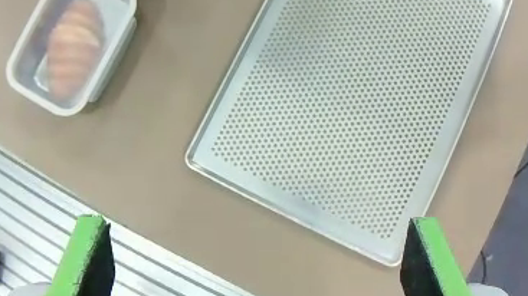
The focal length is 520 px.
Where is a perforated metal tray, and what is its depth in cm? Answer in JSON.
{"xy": [353, 75], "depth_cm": 67.3}
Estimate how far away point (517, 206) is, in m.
1.448
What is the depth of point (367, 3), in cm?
68.8
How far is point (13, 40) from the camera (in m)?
0.721
